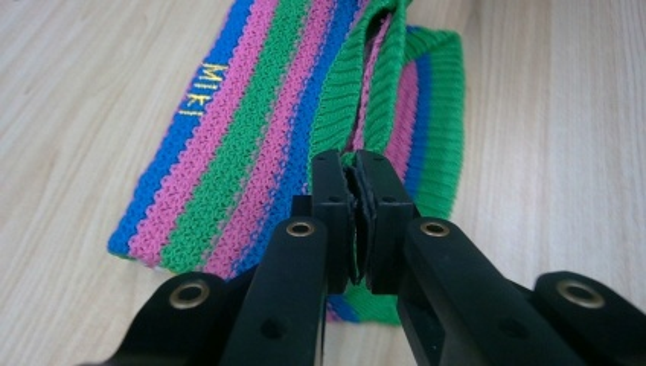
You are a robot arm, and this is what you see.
The striped cloth @ column 252, row 144 is at a depth of 15cm.
Between the surface at column 354, row 227 and the surface at column 92, row 147, the lens is nearest to the surface at column 354, row 227.
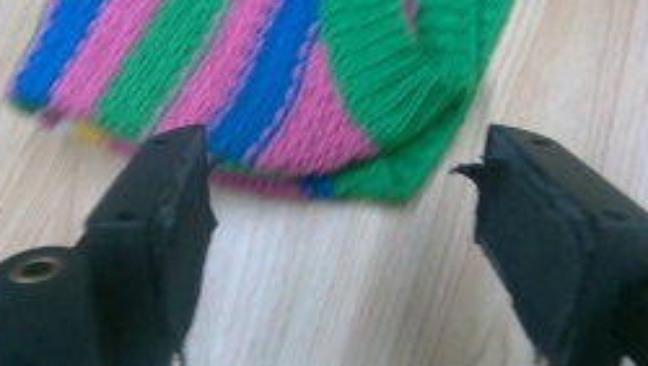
The knit @ column 276, row 9 is at a depth of 15cm.
Between the surface at column 633, row 154 and the surface at column 646, row 325, the lens is nearest to the surface at column 646, row 325.
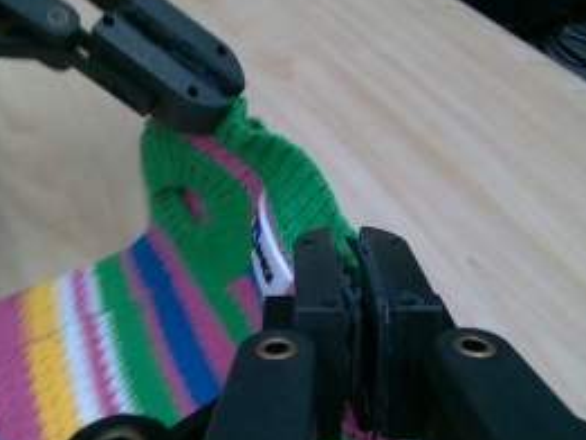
The surface at column 301, row 200 is at a depth of 15cm.
Between the surface at column 290, row 12 and the surface at column 463, row 313, the lens is nearest to the surface at column 463, row 313.
